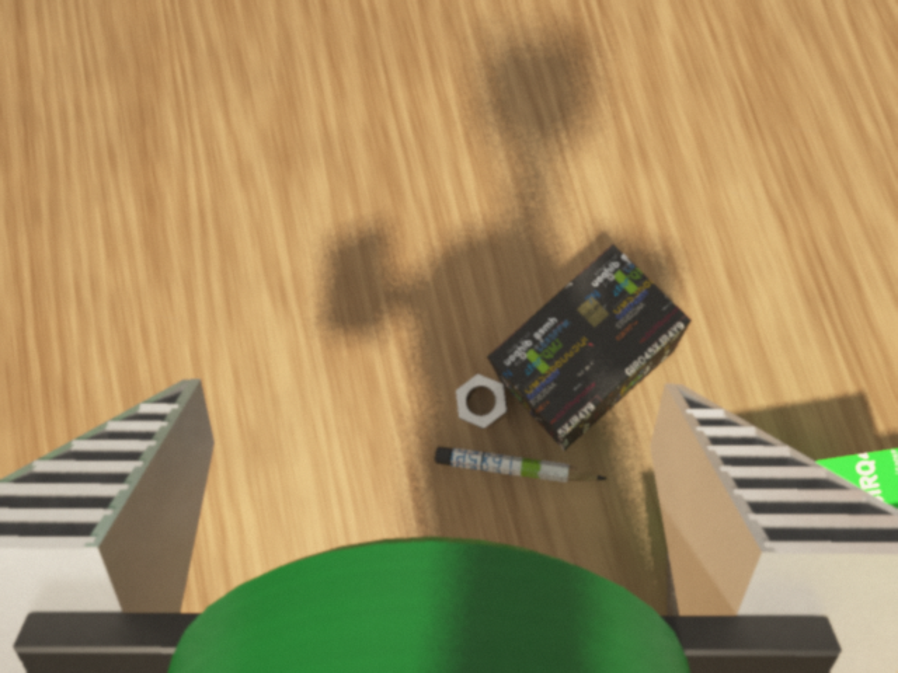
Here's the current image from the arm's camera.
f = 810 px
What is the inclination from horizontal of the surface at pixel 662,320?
about 0 degrees
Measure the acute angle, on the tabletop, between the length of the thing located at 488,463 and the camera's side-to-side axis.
about 9 degrees
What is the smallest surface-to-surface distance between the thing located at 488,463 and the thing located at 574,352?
about 0.7 cm
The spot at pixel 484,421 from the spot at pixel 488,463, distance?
about 2.3 cm
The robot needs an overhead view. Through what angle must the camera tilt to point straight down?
about 16 degrees
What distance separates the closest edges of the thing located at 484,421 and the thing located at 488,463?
about 1.2 cm
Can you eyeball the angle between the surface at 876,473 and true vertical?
about 90 degrees
